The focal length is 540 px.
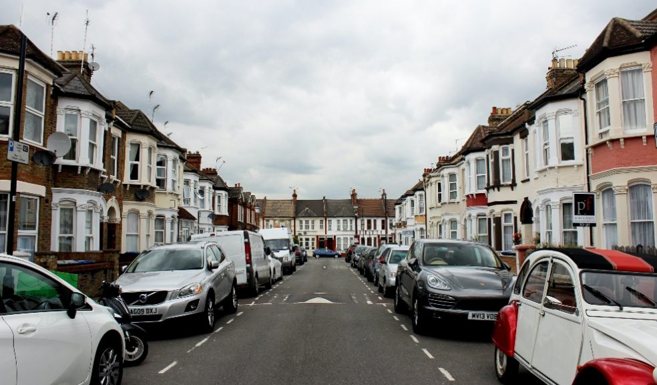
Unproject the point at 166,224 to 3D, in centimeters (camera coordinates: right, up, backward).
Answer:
(-853, -171, -2836)

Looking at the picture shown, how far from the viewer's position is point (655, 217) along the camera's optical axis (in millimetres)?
13508

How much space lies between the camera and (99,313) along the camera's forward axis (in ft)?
19.6

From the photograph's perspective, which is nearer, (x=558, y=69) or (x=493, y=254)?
(x=493, y=254)

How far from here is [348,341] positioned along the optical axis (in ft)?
30.8

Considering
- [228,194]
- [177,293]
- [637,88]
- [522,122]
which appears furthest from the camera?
[228,194]

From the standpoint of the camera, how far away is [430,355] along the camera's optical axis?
324 inches

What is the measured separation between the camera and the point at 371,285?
22922 millimetres

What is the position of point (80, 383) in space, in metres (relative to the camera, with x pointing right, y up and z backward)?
(-2.46, -1.89, -5.34)

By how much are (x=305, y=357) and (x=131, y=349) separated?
2.54 meters

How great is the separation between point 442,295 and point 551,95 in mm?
12445

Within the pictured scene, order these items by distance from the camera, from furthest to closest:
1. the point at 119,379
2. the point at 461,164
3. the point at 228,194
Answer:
the point at 228,194, the point at 461,164, the point at 119,379

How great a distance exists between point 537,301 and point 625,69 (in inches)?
448

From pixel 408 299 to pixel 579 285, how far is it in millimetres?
6448

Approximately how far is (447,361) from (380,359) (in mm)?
976

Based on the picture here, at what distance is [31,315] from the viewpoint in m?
4.84

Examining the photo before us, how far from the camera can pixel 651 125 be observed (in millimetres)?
13891

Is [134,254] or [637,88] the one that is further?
[134,254]

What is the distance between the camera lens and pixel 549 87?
934 inches

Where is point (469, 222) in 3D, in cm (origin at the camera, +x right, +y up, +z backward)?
(818, -172, -3120)

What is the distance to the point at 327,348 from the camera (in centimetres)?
877

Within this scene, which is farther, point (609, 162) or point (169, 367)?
point (609, 162)

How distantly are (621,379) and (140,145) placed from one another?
2413cm
